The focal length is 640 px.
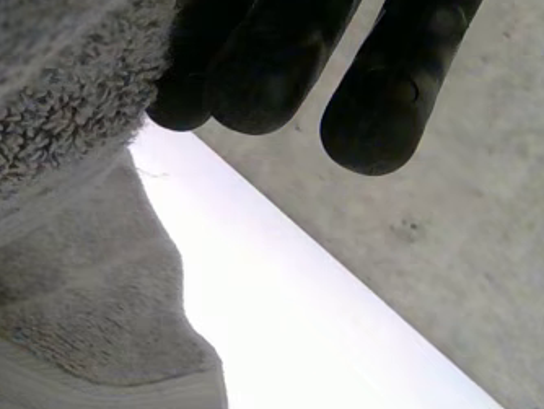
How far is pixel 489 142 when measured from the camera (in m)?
0.635

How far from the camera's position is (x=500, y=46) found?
626mm

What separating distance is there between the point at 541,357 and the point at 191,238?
348 millimetres

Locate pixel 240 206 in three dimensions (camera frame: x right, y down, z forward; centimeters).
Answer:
(-3.3, 0.1, 64.2)

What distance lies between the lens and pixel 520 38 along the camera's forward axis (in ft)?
2.034

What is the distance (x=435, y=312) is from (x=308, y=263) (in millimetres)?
136

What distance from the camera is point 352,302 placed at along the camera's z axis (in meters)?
0.617

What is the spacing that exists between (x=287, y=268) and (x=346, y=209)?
0.135m

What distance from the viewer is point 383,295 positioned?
0.678 meters

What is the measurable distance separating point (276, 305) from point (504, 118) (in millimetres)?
292

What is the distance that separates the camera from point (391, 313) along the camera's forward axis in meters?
0.660

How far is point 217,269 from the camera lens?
0.484 m

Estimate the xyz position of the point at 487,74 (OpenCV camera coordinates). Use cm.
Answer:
(19.8, -12.2, 63.1)

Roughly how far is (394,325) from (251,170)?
224mm

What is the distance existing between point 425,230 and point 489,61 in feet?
0.559

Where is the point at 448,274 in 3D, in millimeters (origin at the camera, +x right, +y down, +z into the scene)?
(167, 67, 655)

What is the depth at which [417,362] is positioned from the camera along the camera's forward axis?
59.0cm

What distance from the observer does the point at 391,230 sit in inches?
26.51
